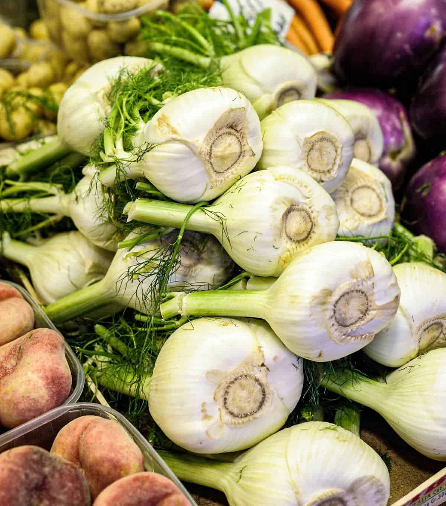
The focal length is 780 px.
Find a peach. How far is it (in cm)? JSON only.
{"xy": [98, 450], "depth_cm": 50.3}
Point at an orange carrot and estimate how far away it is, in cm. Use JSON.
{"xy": [304, 34], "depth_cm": 104.3}
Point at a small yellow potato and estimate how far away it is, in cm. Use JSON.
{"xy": [123, 29], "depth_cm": 84.3}
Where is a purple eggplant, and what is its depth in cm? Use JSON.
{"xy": [390, 129], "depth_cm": 78.5}
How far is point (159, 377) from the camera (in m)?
0.56
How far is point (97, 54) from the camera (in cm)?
87.1
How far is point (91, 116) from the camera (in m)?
0.65
